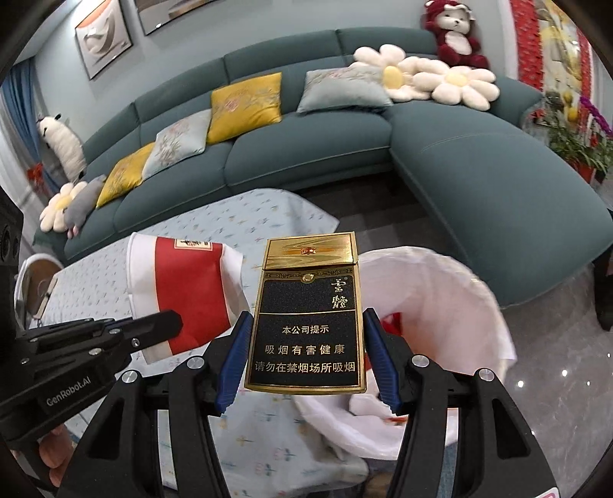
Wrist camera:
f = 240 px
Prompt: Would a ruler show the gold-and-black cigarette pack as wider than 1.4 inches?
Response: yes

Prompt: In this image, which is closer: the white bag or the teal sectional sofa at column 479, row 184? Use a full sentence.
Response: Of the white bag and the teal sectional sofa, nearest the camera position is the white bag.

Prompt: The gold-and-black cigarette pack is how far from the camera? Use a full sentence.
Response: Measured from the camera, the gold-and-black cigarette pack is 4.1 inches away.

